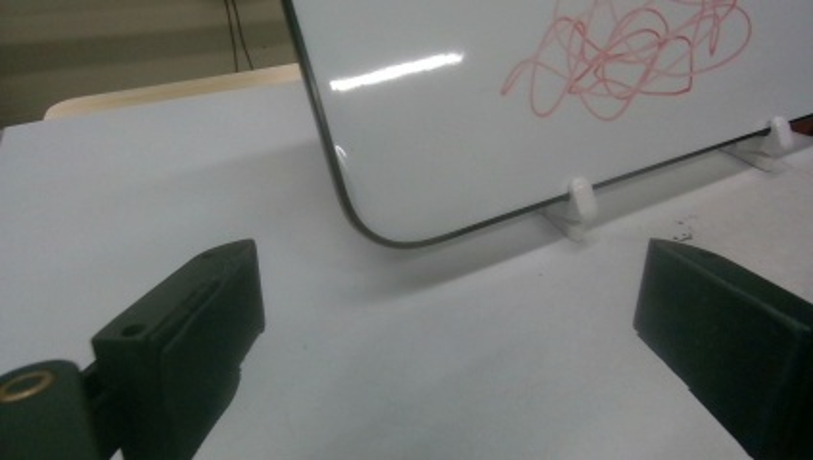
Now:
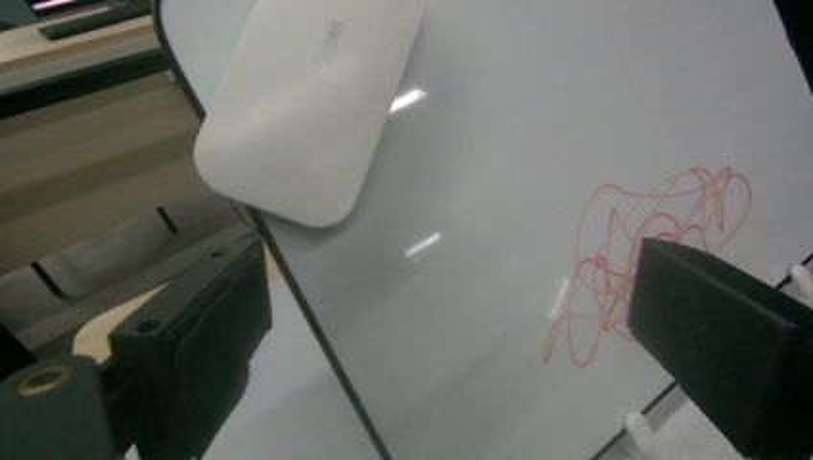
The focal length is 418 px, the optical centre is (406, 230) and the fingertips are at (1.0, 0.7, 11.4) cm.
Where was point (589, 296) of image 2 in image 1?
[561, 53]
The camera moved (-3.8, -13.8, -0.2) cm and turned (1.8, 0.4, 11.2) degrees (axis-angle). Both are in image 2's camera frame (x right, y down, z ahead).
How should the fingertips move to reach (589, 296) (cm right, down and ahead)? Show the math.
In image 1: (561, 53)
Lens distortion: small
Corrected for the turn = (561, 53) rotated by (-1.8, -0.4, -11.2) degrees = (520, 43)
Parallax in y = 43 - 296 = -253 px
Pixels from centre = 43 - 230 = -187 px
Depth = (focal length * move down - pixels from centre * move ahead) / parallax = (418 * (-13.8) - (-187) * (-0.2)) / (-253) = (-5768.4 - 37.4) / (-253) = -5805.8 / (-253) = 22.9 cm
Right of the camera = (x - centre x) * depth / focal length = (589 - 406) * 22.9 / 418 = 10.0 cm
Down from the camera = (y - centre y) * depth / focal length = (296 - 230) * 22.9 / 418 = 3.6 cm
From the fingertips = (right, down, depth) - fingertips = (10.0, 3.6, 22.9) - (1.0, 0.7, 11.4) = (9.0, 2.9, 11.5) cm
Between the fingers? no
